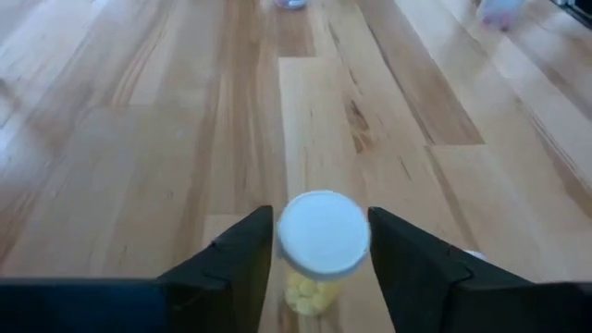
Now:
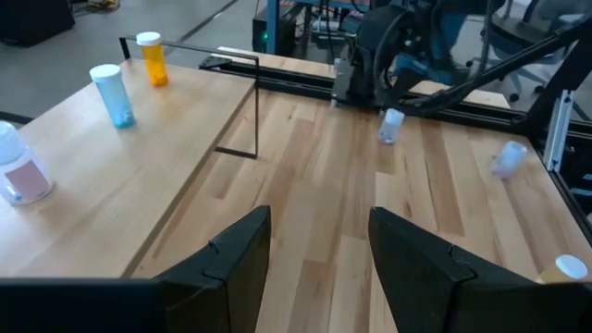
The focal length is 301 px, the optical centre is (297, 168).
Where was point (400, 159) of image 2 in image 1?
[321, 28]
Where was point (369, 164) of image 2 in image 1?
[263, 46]
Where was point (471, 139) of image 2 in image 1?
out of view
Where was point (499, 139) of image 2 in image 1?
out of view
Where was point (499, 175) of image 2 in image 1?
[497, 23]
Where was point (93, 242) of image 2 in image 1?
out of view
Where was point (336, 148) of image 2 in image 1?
[191, 31]
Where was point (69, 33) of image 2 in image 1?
out of view
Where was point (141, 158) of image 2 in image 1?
out of view
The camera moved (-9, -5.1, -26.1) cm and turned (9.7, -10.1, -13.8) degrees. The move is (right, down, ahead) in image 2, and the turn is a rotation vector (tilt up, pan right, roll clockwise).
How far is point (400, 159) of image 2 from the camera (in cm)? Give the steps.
In image 1: (321, 28)
Lens distortion: small
Without the rotation = (321, 28) rotated by (-9.7, 10.1, 13.8) degrees = (399, 97)
Parallax in y = 97 - 159 = -62 px
Pixels from centre = 97 - 168 = -71 px
Depth = (focal length * move down - pixels from centre * move ahead) / parallax = (301 * (-5.1) - (-71) * (-26.1)) / (-62) = (-1535.1 - 1853.1) / (-62) = -3388.2 / (-62) = 54.6 cm
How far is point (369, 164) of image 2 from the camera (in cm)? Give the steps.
In image 1: (263, 46)
Lens distortion: small
Without the rotation = (263, 46) rotated by (-9.7, 10.1, 13.8) degrees = (339, 103)
Parallax in y = 103 - 164 = -61 px
Pixels from centre = 103 - 168 = -65 px
Depth = (focal length * move down - pixels from centre * move ahead) / parallax = (301 * (-5.1) - (-65) * (-26.1)) / (-61) = (-1535.1 - 1696.5) / (-61) = -3231.6 / (-61) = 53.0 cm
